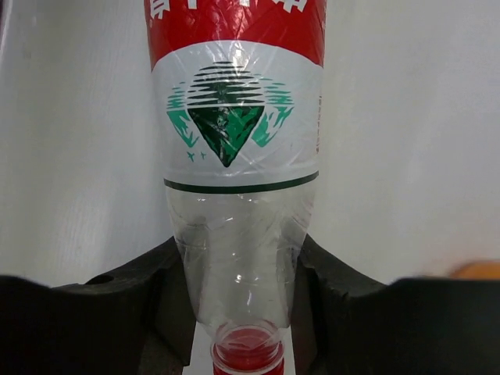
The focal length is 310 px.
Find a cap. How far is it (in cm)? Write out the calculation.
Location: (246, 355)
Endpoints: (212, 350), (283, 350)
Size in pixels = 283 - 212 = 71 px
True size ≈ 2.9 cm
Depth = focal length * true size / size in pixels = 310 * 2.9 / 71 = 12.7 cm
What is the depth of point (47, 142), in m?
0.197
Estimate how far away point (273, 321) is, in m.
0.112
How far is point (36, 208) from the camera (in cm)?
20.0
